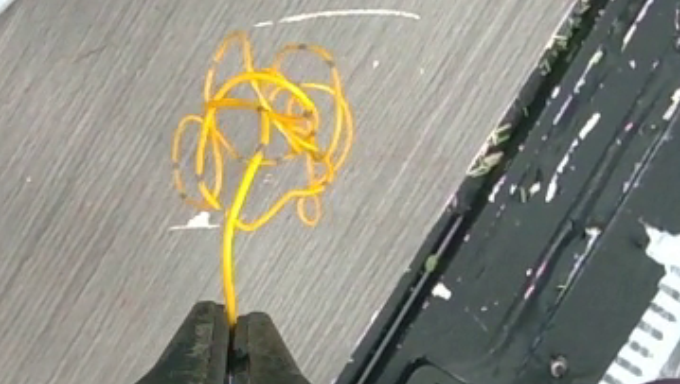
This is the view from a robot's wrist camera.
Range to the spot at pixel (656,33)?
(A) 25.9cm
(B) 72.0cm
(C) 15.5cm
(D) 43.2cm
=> D
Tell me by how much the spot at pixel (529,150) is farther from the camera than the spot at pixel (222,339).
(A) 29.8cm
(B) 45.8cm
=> A
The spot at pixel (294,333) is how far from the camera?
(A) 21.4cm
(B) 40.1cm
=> B
